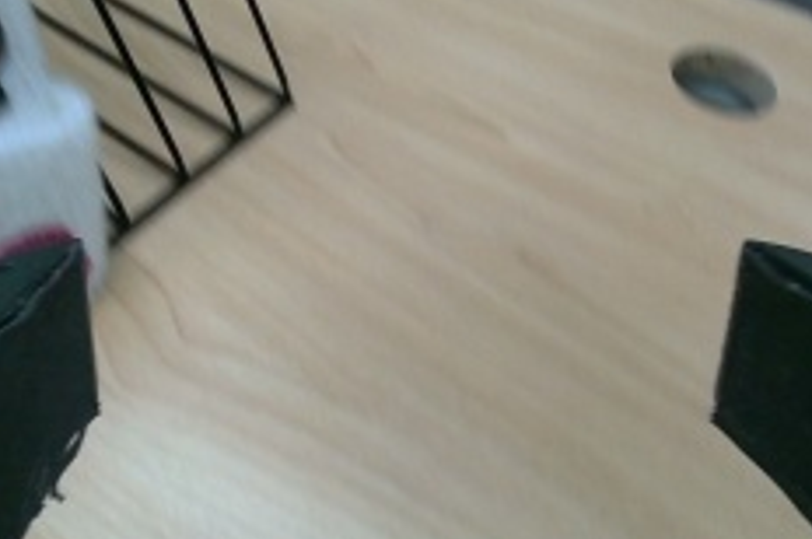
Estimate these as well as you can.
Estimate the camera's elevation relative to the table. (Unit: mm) 228
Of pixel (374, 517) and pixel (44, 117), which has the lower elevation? pixel (374, 517)
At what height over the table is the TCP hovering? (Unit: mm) 137
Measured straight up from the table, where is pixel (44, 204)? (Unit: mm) 49
